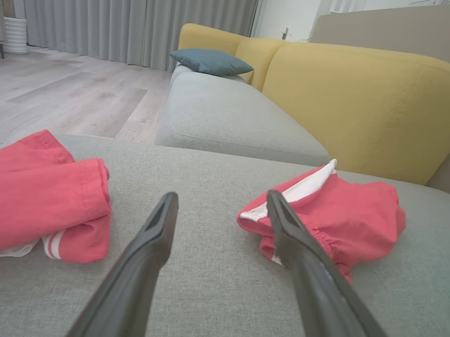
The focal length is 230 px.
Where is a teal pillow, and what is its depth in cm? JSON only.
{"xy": [207, 61], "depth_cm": 157.7}
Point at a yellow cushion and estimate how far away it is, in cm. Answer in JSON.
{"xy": [382, 103], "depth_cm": 64.1}
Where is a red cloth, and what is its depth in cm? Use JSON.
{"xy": [21, 195], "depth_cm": 18.3}
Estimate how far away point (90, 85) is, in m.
1.99
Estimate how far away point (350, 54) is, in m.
0.84
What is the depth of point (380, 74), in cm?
66.4
